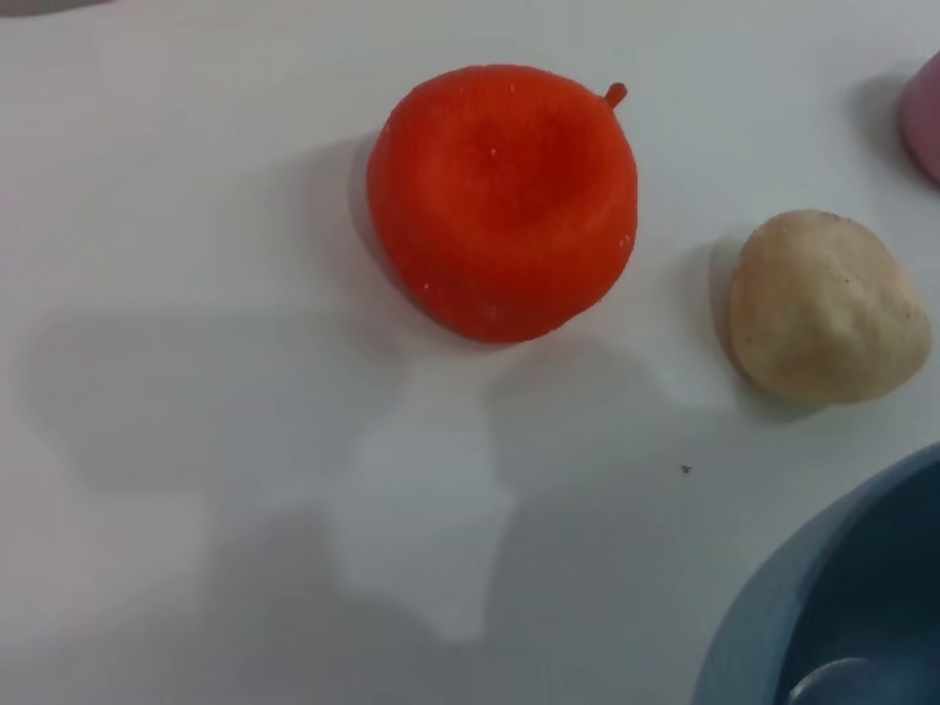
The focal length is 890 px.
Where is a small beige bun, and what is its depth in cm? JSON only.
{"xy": [826, 310], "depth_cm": 27.7}
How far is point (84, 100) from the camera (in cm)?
28.5
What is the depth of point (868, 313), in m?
0.279
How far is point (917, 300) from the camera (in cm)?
29.3
